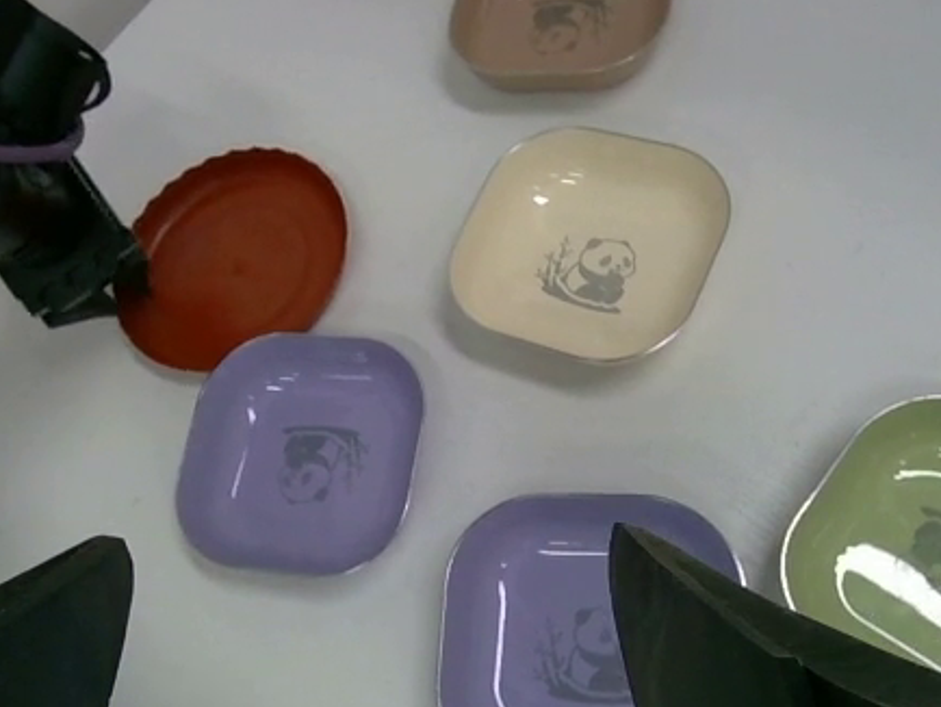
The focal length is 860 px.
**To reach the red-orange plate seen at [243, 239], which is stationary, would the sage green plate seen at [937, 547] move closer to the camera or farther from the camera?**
farther

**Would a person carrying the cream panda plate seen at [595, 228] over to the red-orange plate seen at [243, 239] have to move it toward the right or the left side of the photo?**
left

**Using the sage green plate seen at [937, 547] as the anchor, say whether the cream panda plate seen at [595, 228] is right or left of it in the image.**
left

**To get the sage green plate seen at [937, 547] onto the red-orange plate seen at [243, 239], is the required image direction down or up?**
up

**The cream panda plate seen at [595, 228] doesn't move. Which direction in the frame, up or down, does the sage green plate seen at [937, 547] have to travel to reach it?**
up

